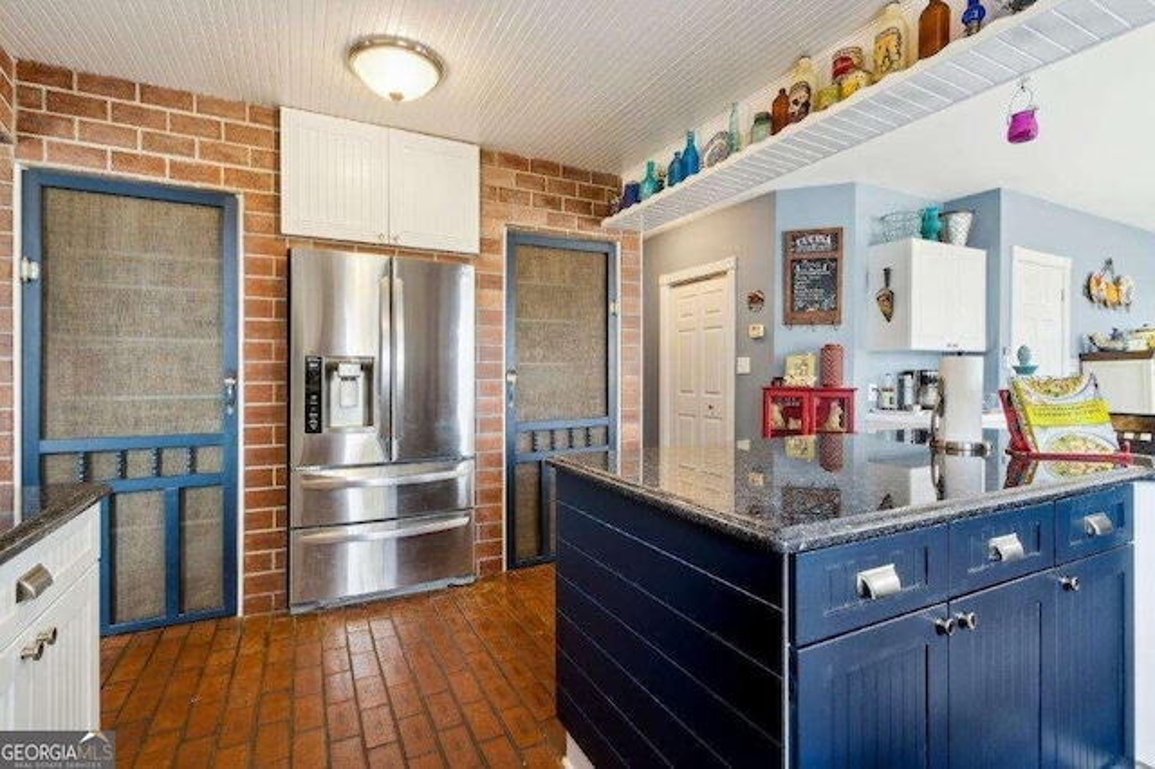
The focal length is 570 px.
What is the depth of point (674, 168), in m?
2.996
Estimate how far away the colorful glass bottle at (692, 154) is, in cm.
291.6
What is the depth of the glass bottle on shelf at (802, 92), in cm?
224.2
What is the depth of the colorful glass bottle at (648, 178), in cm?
320.7
